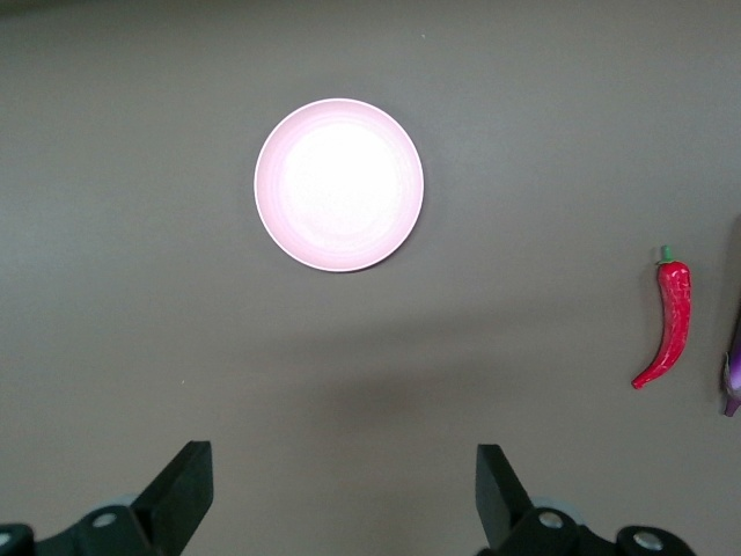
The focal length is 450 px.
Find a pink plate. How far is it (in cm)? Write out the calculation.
Location: (340, 187)
Opposite edges: (322, 270), (356, 101)
Size in pixels = √((356 − 322)² + (270 − 101)²) = 172 px
Actual size ≈ 20.0 cm
Distance = focal length × actual size ÷ size in pixels = 450 × 20.0 ÷ 172 = 52.3 cm
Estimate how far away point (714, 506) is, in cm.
56.7
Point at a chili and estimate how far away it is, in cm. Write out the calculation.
Location: (669, 323)
Opposite edges: (656, 377), (681, 262)
Size in pixels = √((681 − 656)² + (377 − 262)²) = 118 px
Actual size ≈ 14.1 cm
Distance = focal length × actual size ÷ size in pixels = 450 × 14.1 ÷ 118 = 53.8 cm
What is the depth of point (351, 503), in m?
0.594
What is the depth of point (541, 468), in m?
0.571
